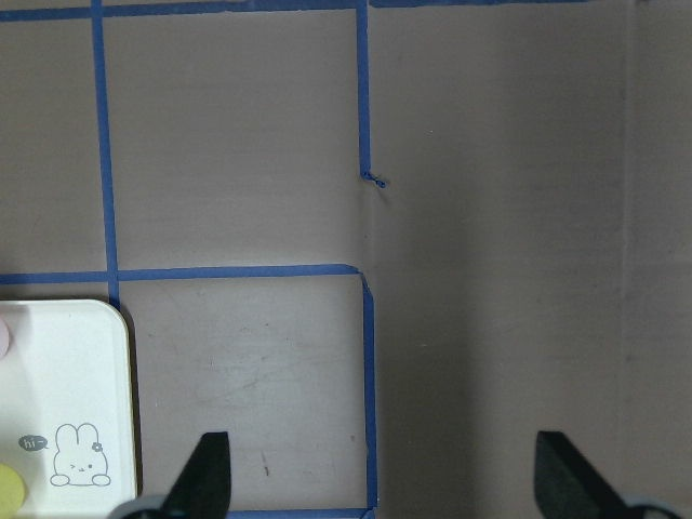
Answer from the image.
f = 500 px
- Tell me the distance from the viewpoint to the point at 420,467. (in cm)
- 49 cm
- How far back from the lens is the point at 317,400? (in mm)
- 481 mm
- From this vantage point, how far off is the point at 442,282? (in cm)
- 47 cm
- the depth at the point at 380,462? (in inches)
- 19 in
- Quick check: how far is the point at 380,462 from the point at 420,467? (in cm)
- 4 cm
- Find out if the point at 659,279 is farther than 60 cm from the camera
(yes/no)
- no
